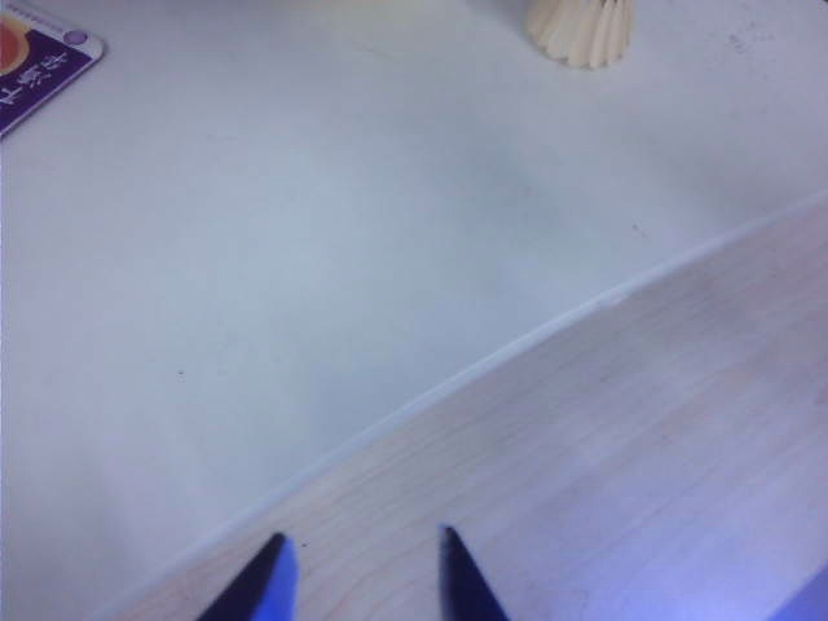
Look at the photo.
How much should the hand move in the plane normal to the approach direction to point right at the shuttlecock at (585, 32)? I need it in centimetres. Right 9.4 cm / up 5.7 cm
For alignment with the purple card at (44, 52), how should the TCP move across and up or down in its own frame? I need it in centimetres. Left 17.4 cm / up 5.2 cm
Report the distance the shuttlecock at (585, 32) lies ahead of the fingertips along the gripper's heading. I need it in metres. 0.292 m
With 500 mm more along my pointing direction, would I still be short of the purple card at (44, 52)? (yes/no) No
